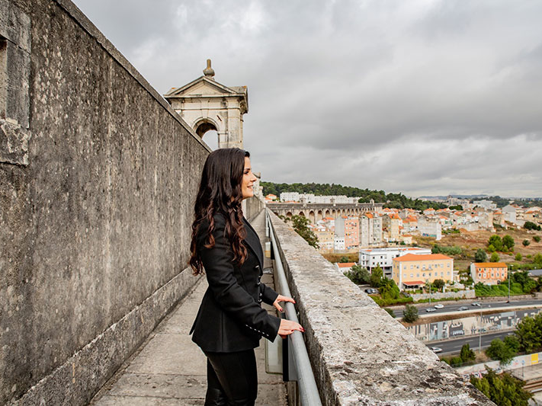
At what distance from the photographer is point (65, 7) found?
193cm

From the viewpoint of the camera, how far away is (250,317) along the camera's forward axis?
1.53 meters

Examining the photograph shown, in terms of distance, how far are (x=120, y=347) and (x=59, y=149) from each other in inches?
59.9

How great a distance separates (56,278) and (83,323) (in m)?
0.43

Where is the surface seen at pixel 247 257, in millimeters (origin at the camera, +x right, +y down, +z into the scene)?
(-106, 246, 1685)

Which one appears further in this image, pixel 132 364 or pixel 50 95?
pixel 132 364

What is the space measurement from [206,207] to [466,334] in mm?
58579

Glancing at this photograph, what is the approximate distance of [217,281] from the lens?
1560mm

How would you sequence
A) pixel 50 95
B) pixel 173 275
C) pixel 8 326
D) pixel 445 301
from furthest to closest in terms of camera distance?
pixel 445 301 > pixel 173 275 > pixel 50 95 > pixel 8 326

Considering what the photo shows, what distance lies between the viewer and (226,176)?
5.66ft

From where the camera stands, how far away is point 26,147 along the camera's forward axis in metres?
1.63

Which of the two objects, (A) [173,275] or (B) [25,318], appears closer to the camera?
(B) [25,318]

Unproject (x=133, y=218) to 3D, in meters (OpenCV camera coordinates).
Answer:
(-1.11, 0.12, 3.04)

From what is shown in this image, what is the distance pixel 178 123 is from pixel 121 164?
1864 mm

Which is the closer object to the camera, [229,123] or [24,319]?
[24,319]

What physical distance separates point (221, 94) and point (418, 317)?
46.4 metres

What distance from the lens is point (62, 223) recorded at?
1.96 m

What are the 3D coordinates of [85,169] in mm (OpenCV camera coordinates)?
(-1080, -196, 2204)

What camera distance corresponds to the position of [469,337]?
5087 centimetres

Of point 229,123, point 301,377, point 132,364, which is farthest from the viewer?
point 229,123

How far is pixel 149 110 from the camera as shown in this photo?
11.1 feet

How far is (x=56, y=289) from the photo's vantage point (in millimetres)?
1904

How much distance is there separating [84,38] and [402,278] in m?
66.8
